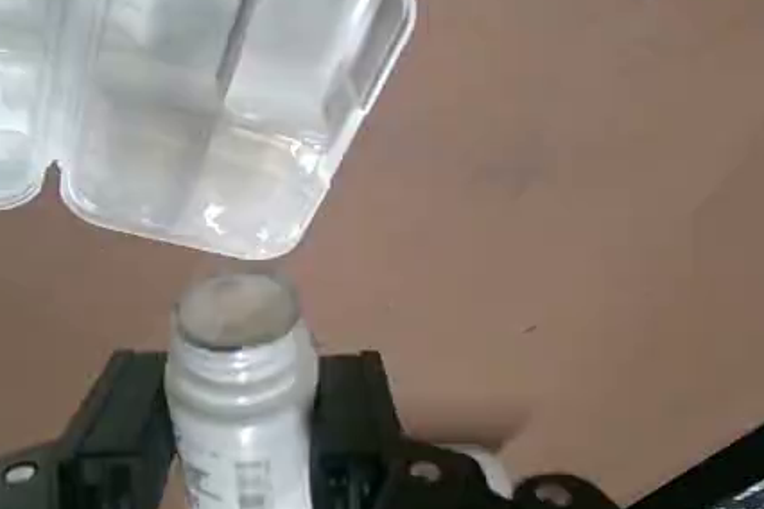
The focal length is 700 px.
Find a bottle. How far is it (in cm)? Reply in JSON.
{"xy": [243, 357], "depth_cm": 11.4}
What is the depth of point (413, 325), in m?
0.313
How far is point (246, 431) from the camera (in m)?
0.117
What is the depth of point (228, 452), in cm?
11.9
